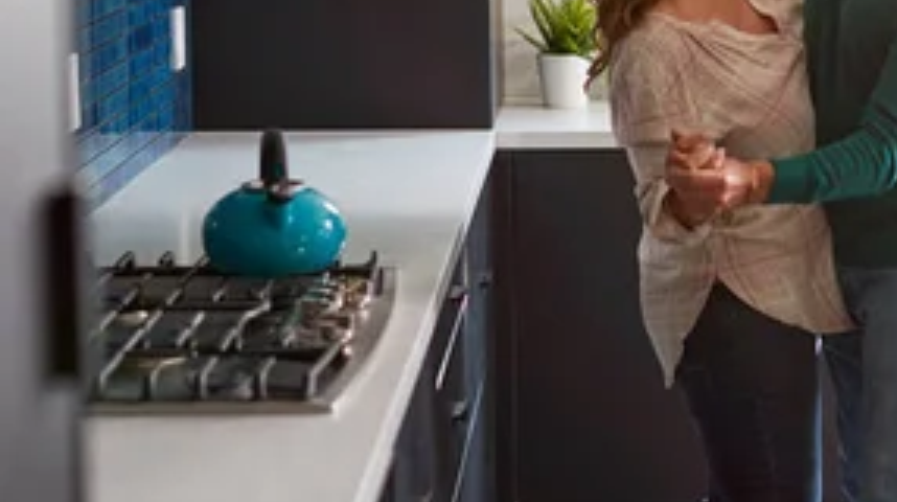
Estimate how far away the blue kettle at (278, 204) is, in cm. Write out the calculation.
Endpoints: (273, 130), (273, 278)
Real size ≈ 18.9 cm
Apparent size = 278 - 130 = 148 px
Focal length ≈ 2200 px
Distance = focal length × real size / apparent size = 2200 × 18.9 / 148 = 280.9 cm
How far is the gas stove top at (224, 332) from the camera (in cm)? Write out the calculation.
Endpoints: (93, 332), (383, 332)
Real size ≈ 32.8 cm
Apparent size = 383 - 93 = 290 px
Distance = focal length × real size / apparent size = 2200 × 32.8 / 290 = 248.8 cm
